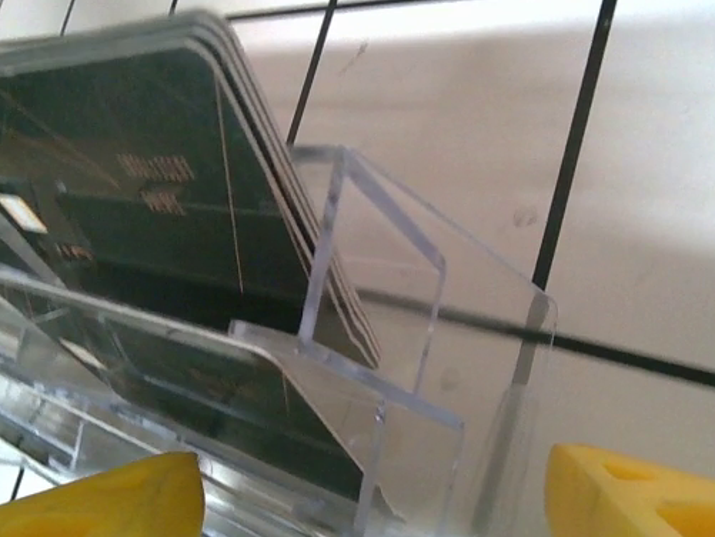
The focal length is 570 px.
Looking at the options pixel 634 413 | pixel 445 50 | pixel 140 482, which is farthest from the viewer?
pixel 445 50

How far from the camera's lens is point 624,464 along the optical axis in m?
0.08

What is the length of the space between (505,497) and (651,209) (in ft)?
0.26

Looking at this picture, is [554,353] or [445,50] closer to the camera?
[554,353]

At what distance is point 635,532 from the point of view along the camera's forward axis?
64mm

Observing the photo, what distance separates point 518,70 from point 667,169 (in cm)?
5.1

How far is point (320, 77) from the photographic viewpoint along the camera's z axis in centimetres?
20.4

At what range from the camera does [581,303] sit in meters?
0.14

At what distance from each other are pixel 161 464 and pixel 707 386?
0.11 m

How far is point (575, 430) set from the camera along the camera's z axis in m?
0.13

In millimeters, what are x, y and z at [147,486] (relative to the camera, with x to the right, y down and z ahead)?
(-29, 30, 77)

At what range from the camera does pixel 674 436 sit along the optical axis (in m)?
0.12

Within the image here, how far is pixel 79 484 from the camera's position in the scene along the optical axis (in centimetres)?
7.7

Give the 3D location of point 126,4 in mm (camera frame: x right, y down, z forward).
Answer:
(-120, -136, 291)

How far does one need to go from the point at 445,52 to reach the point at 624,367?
0.355 feet

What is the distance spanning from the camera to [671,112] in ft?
0.45

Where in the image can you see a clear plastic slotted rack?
(390,337)

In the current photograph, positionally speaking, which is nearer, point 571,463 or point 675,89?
point 571,463
